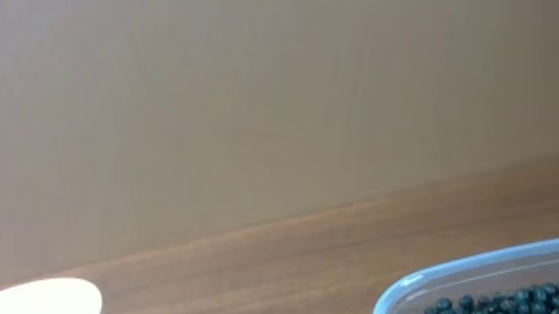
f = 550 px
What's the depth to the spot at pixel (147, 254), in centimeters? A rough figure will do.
68
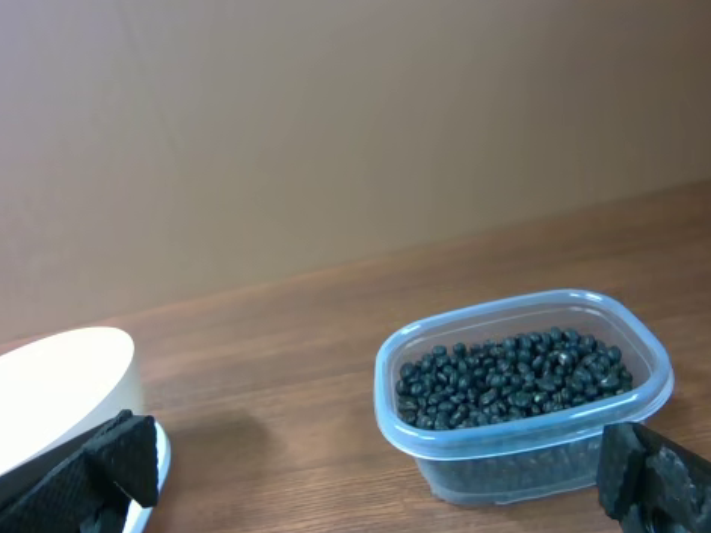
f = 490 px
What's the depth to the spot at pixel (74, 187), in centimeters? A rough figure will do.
60
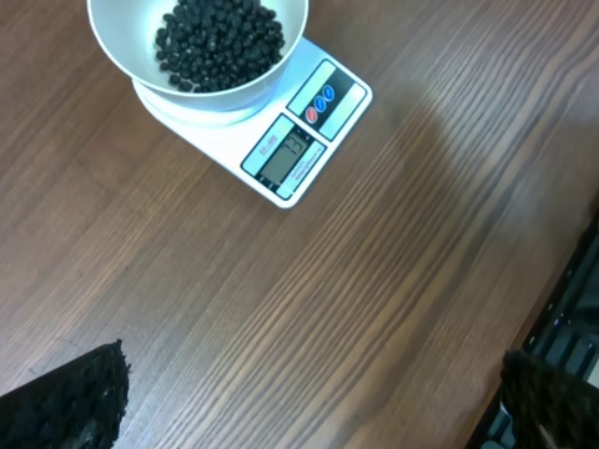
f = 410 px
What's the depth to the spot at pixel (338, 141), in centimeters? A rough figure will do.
39
